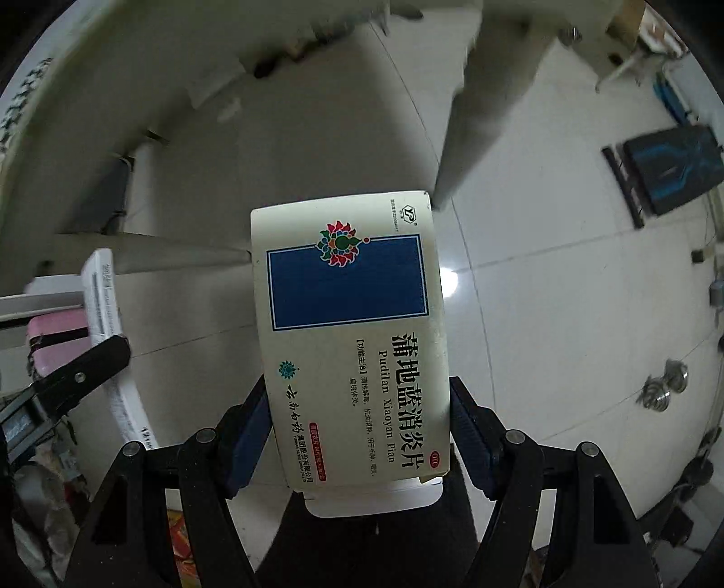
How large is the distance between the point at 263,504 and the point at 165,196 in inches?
49.80

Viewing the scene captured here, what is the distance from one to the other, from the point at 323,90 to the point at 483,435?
39.07 inches

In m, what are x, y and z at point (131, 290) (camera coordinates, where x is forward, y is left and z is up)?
(0.890, 0.950, 0.074)

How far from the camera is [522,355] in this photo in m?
0.68

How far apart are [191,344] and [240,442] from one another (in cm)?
94.5

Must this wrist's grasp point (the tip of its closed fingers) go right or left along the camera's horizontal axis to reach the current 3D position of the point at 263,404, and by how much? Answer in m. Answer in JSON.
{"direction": "left", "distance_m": 0.035}

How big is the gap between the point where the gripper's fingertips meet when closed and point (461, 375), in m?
0.66

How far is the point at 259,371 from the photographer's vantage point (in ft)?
2.64

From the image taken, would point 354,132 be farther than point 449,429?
Yes

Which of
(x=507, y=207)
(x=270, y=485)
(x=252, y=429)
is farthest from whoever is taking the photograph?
(x=270, y=485)

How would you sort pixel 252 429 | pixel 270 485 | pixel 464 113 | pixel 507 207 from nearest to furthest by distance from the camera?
pixel 252 429 → pixel 464 113 → pixel 507 207 → pixel 270 485

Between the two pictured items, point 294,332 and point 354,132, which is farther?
point 354,132

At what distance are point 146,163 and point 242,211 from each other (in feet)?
2.21

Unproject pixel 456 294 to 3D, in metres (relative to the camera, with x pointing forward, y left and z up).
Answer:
(0.700, -0.255, 0.037)

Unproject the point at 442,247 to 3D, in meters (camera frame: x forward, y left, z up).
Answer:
(0.696, -0.219, 0.158)

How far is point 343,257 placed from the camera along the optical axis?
9.7 centimetres

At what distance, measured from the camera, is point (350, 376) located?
96mm

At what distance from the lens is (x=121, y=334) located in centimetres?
91.6

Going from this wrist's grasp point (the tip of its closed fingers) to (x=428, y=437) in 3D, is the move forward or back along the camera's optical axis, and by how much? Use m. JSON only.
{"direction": "back", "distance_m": 0.034}

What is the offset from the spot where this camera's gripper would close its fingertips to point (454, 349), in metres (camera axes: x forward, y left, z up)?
(0.582, -0.255, -0.073)

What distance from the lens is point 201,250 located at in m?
0.55

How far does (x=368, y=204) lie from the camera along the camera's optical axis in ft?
0.32

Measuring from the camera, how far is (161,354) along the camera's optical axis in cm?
87.6

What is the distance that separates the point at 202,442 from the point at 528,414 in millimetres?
881

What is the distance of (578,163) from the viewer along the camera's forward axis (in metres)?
0.60

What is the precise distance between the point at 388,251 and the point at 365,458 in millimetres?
77
